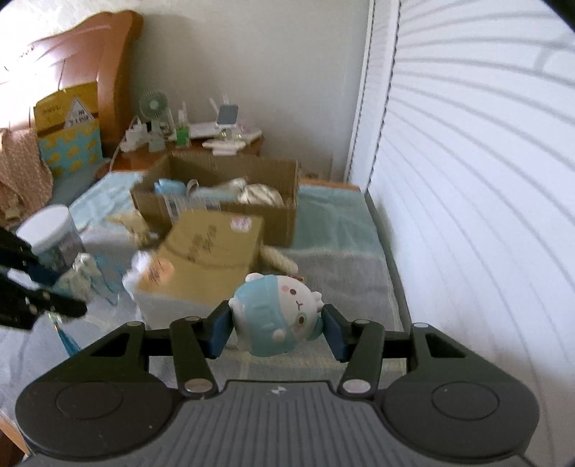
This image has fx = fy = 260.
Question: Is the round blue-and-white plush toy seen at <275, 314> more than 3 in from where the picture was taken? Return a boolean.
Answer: True

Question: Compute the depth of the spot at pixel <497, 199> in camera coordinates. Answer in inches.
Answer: Its depth is about 5.9 in.

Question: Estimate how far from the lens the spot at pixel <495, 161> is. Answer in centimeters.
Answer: Looks like 15.0 cm.

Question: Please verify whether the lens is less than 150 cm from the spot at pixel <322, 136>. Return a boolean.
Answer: True

